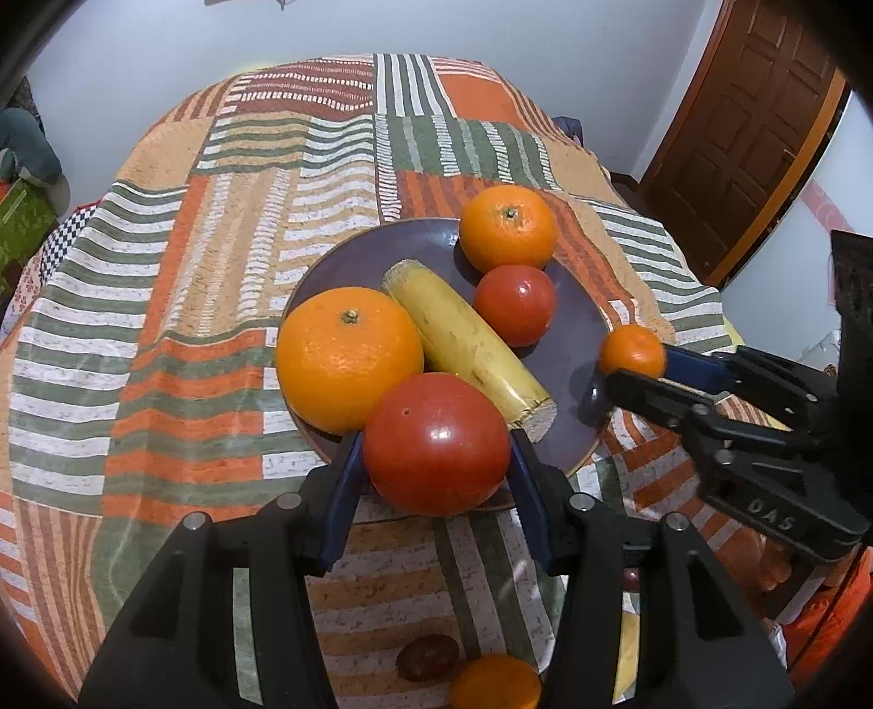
Q1. In a mirror-image copy of this picture, where would the big red tomato at (437, 442) be relative to the small mandarin at (633, 349): right or left?
A1. right

Q2. Does the big red tomato at (437, 442) fail to be farther from the camera than the small mandarin at (633, 349)?
A2. yes

Q3. If this photo were printed on clear film and viewed from the back, would the big red tomato at (437, 442) be on the right or left of the small mandarin at (633, 349)?
A3. right

Q4. Which of the big red tomato at (437, 442) or the small mandarin at (633, 349) would a ball rolled straight from the camera at constant speed hit first, if aimed at each in turn?
A4. the big red tomato

